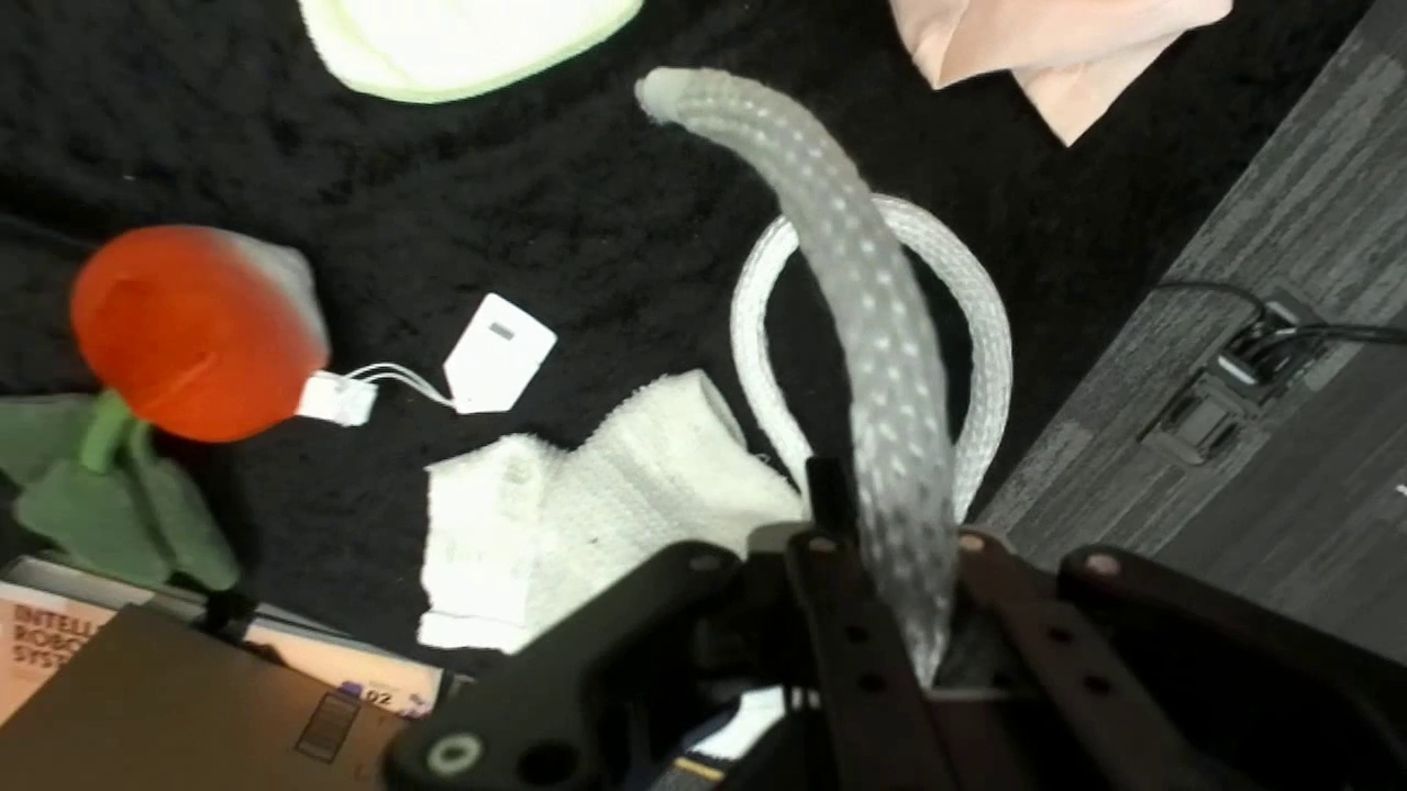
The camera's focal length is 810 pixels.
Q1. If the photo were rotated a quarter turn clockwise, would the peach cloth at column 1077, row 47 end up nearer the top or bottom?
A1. bottom

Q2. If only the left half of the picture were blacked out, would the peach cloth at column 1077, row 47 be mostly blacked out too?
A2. no

